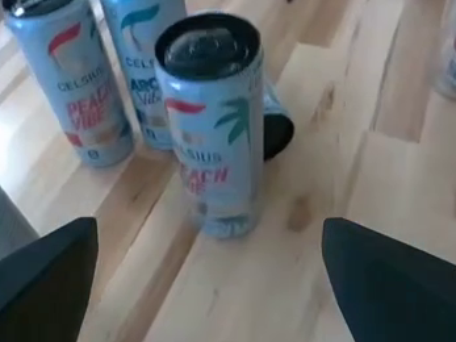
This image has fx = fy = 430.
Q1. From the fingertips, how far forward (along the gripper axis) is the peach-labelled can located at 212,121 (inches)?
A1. 4.6in

